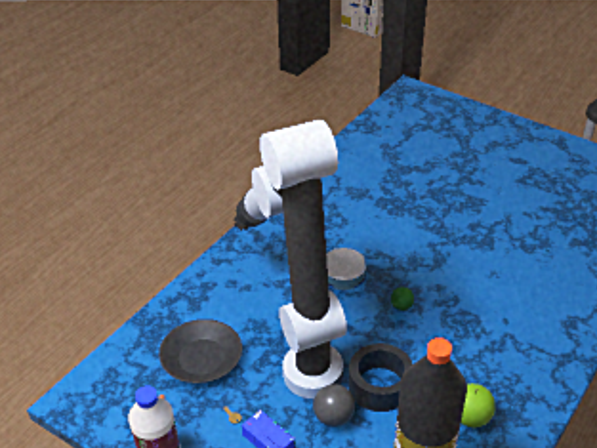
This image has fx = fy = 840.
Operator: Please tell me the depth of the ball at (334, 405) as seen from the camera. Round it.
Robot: 1.3 meters or so.
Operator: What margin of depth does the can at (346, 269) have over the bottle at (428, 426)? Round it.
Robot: It's 0.5 meters farther away.
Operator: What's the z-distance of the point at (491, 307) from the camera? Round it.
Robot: 1.5 meters or so.
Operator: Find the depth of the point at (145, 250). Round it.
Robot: The point at (145, 250) sits about 2.6 meters away.
